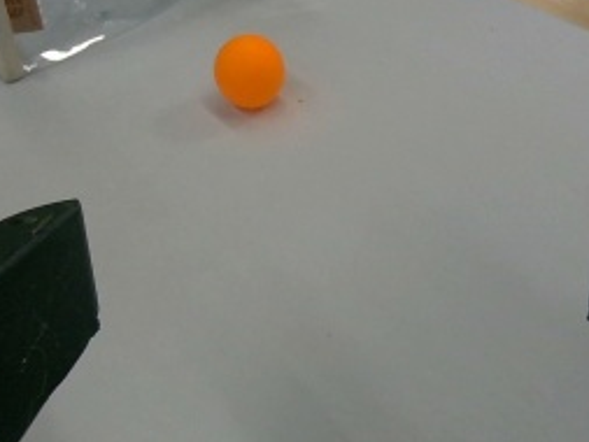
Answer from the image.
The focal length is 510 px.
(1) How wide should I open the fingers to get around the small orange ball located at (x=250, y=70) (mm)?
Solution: 40 mm
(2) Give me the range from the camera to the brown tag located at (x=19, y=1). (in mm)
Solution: 294 mm
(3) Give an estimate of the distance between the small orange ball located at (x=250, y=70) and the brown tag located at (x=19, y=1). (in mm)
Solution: 148 mm
